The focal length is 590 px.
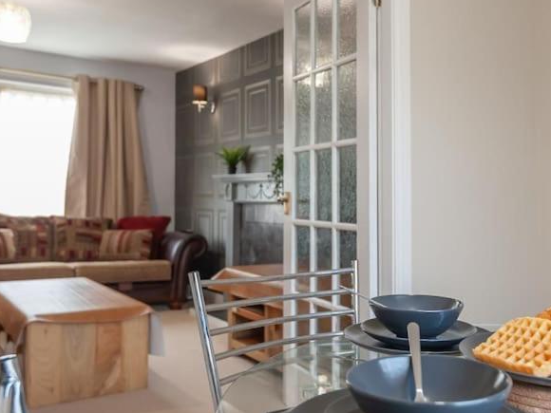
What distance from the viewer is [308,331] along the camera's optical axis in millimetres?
3051

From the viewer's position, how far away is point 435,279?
97.6 inches

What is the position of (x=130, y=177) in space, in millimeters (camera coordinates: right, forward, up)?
(-1576, 6813, 330)

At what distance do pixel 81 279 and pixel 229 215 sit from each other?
1604 mm

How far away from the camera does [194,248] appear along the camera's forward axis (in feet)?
19.5

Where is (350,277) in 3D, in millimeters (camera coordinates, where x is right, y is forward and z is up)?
(327, 2548, -310)

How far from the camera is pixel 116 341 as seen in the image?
11.1ft

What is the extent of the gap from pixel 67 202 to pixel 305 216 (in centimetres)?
433

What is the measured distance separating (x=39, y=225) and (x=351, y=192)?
4.28 m

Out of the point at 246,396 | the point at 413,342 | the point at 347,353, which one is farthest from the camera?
the point at 347,353

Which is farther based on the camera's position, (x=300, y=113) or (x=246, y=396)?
(x=300, y=113)

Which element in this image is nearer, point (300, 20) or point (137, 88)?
point (300, 20)

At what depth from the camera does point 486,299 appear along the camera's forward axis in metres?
2.66

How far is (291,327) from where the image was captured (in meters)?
3.01

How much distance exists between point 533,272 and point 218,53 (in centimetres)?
430

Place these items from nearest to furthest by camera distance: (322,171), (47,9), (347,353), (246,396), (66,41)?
(246,396) < (347,353) < (322,171) < (47,9) < (66,41)

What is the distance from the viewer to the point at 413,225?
7.90 ft

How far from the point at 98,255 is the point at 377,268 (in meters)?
4.28

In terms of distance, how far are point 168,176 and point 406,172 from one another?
5144 mm

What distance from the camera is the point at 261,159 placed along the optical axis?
215 inches

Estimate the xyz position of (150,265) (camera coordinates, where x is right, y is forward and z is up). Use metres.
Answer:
(-1.17, 5.88, -0.56)

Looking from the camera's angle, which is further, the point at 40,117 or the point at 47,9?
the point at 40,117

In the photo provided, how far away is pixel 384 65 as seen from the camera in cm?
239
